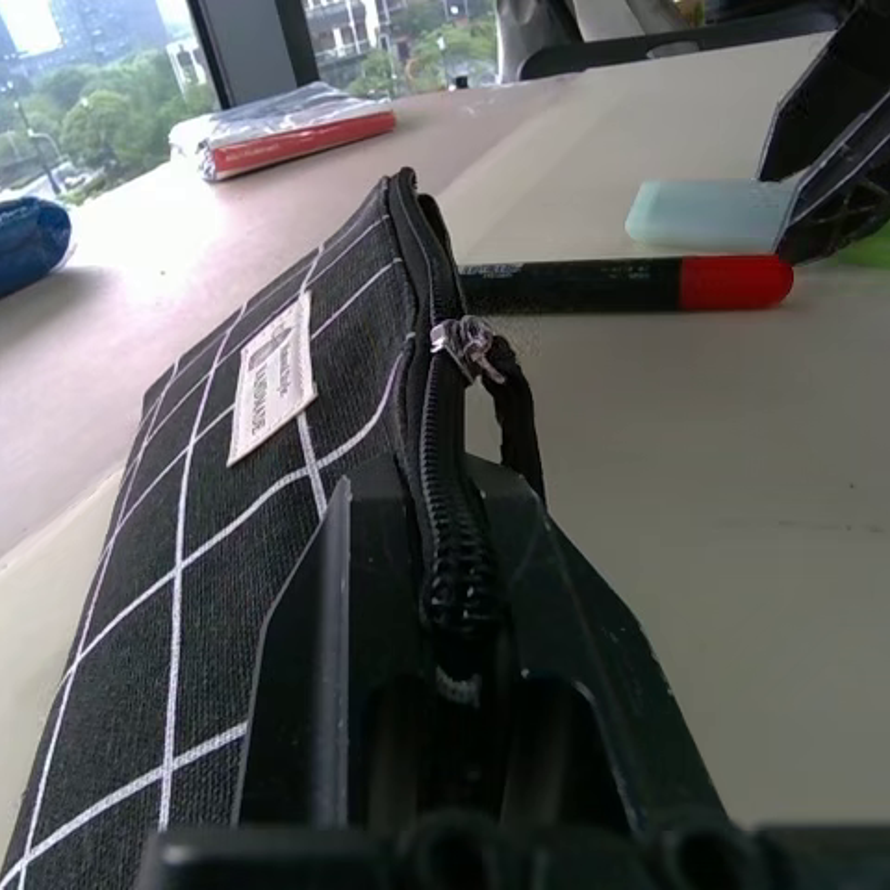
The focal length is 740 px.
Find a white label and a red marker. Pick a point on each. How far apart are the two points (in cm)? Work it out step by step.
White label: pixel (275, 388), depth ~ 16.6 cm
Red marker: pixel (673, 282), depth ~ 24.0 cm
Gap across the image ~ 12.9 cm
Depth gap = 24.0 - 16.6 = 7.4 cm
Total distance = sqrt(gap across the image**2 + depth gap**2) = sqrt(12.9**2 + 7.4**2) = 14.9 cm
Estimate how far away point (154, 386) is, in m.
0.27
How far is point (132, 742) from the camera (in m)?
0.12
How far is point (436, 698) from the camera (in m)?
0.06
